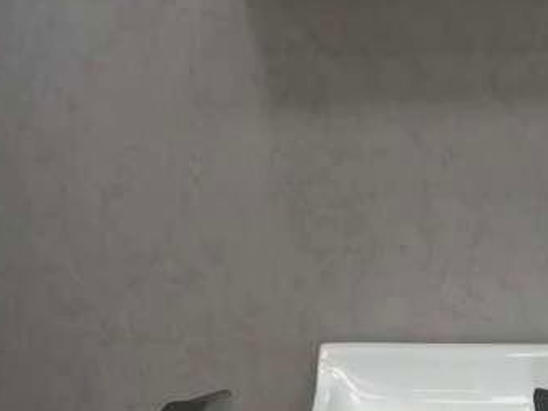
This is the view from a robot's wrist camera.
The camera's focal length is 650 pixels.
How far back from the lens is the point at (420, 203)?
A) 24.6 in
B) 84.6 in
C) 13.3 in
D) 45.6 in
A
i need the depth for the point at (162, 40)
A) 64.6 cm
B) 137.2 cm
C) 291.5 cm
A
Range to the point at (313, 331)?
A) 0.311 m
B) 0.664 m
B
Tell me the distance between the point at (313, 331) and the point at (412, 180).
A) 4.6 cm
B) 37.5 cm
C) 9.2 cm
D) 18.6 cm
D
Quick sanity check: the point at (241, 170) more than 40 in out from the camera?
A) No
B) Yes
A
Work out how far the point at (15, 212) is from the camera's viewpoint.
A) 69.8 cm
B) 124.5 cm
A
